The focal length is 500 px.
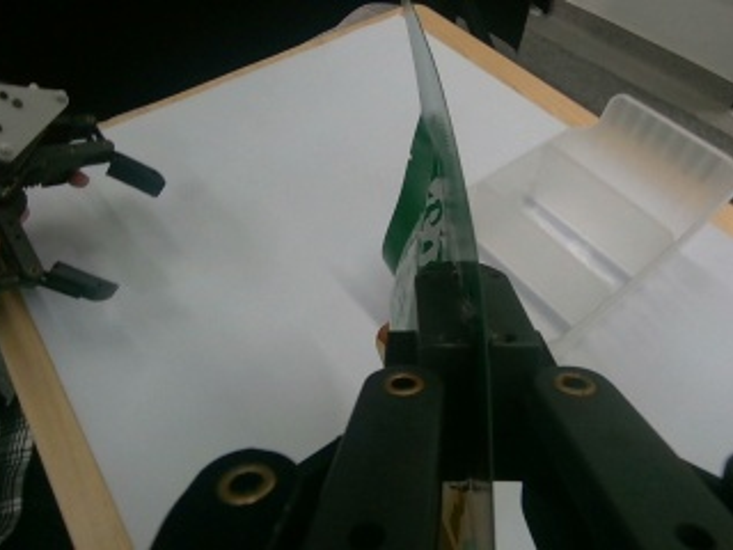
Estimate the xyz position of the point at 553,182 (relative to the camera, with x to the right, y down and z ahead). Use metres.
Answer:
(0.159, -0.079, 0.409)

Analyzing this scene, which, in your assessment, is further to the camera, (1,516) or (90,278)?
(1,516)

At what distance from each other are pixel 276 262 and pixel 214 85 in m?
0.257

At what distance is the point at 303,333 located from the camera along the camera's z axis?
1.259 ft

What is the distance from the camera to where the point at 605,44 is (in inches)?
66.87

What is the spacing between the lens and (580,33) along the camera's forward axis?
1.747m

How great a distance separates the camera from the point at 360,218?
0.444 metres

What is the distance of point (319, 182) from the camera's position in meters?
0.471

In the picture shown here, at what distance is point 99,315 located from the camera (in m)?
0.403

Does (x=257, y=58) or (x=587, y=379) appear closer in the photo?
(x=587, y=379)

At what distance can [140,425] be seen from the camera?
352 mm

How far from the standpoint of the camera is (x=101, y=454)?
0.342 meters

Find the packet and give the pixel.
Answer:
(434, 193)

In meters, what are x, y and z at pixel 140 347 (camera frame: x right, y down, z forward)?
(-0.166, 0.054, 0.386)

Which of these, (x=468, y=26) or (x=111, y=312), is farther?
(x=468, y=26)

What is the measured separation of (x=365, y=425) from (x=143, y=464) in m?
0.326

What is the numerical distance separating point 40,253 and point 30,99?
0.537 feet

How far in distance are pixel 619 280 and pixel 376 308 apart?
19.7cm
